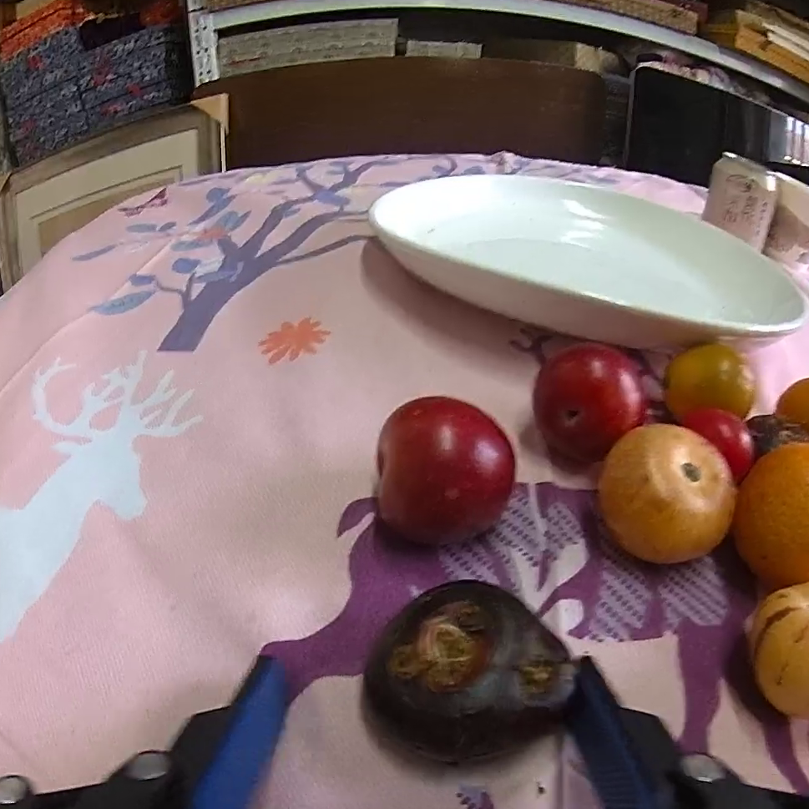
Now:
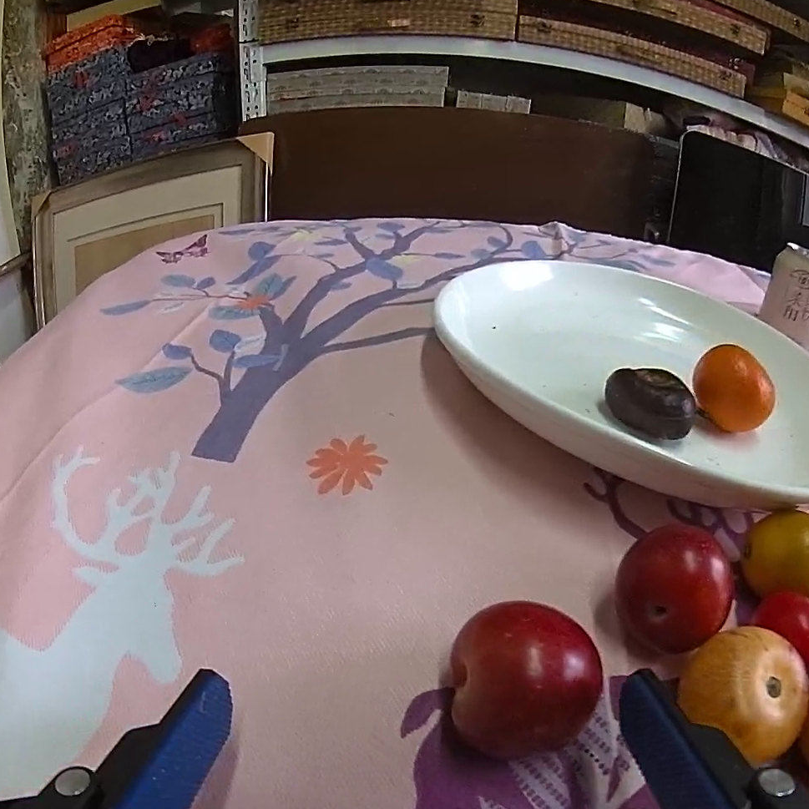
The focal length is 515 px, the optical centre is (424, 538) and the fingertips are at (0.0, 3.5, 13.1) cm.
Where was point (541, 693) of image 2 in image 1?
[454, 470]
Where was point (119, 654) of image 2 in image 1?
[90, 502]
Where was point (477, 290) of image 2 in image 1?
[412, 196]
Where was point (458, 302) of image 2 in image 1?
[393, 205]
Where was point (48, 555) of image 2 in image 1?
[28, 440]
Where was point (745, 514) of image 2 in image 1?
[668, 355]
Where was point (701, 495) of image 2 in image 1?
[622, 335]
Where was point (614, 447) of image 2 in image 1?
[533, 292]
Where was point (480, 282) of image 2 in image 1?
[416, 191]
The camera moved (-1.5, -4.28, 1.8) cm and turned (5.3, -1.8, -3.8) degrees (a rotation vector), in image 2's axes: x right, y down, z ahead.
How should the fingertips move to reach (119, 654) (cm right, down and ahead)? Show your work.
Same point in image 1: (90, 502)
Lens distortion: too large to triangulate
Depth ≈ 14.4 cm
Right of the camera ≈ -10.0 cm
Down from the camera ≈ 3.8 cm
Offset = (right, down, depth) - fingertips = (-10.0, 3.8, 14.4) - (0.0, 3.5, 13.1) = (-10.0, 0.3, 1.3) cm
Would closing now pinch that exact spot? no
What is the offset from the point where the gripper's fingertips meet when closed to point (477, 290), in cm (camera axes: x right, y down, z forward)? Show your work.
Same point in image 1: (412, 196)
Lens distortion: too large to triangulate
Depth ≈ 28.6 cm
Right of the camera ≈ 3.2 cm
Down from the camera ≈ -15.1 cm
Offset = (right, down, depth) - fingertips = (3.2, -15.1, 28.6) - (0.0, 3.5, 13.1) = (3.2, -18.6, 15.5) cm
Would closing now pinch that exact spot? no
